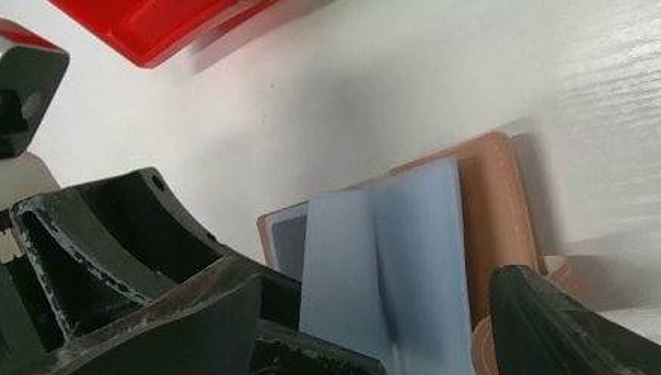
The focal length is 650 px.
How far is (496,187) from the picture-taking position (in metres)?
0.203

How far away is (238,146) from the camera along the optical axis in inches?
13.50

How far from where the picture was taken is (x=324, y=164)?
287mm

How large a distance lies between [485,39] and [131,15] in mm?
190

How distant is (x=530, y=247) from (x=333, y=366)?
0.237ft

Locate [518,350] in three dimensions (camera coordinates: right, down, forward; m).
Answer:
(0.035, 0.030, 0.119)

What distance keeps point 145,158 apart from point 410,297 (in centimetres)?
26.0

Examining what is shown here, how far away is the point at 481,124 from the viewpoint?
218mm

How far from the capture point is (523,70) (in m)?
0.202

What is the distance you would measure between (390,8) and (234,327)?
15.6 cm

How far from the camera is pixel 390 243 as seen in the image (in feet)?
0.793

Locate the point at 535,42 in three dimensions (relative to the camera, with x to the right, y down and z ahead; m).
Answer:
(0.064, -0.045, 0.198)

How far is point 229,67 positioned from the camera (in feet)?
1.124

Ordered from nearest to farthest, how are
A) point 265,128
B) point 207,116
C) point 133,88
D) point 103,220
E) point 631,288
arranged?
point 631,288
point 103,220
point 265,128
point 207,116
point 133,88

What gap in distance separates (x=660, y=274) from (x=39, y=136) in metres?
0.577

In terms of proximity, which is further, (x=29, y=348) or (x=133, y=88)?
(x=133, y=88)

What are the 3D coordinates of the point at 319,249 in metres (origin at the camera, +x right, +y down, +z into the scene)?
(-0.003, 0.023, 0.243)

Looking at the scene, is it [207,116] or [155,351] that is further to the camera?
[207,116]

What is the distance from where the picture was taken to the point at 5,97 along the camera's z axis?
0.210m

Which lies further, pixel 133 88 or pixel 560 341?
pixel 133 88

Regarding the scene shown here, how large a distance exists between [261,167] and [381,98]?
3.69 inches

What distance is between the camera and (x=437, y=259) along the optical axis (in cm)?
22.0

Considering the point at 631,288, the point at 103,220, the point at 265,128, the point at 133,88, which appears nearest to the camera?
the point at 631,288
